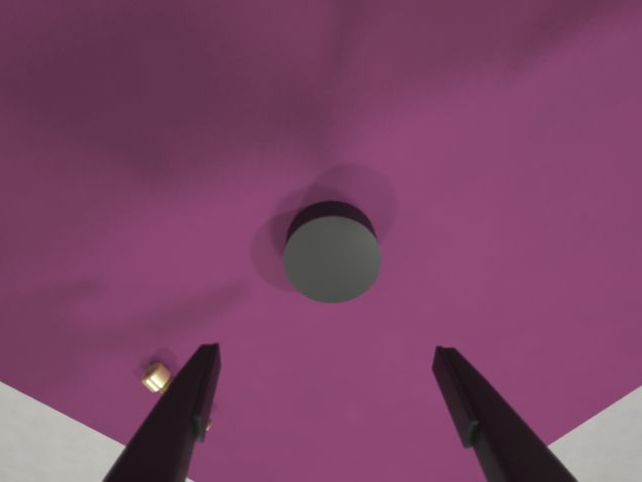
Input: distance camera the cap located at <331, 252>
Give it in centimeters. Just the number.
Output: 19.5
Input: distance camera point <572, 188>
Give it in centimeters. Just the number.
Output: 20.6
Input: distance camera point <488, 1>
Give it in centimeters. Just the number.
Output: 17.2
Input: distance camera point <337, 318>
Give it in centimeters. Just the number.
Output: 23.8
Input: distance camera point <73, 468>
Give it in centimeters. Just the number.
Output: 131.4
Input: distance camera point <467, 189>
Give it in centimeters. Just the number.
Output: 20.6
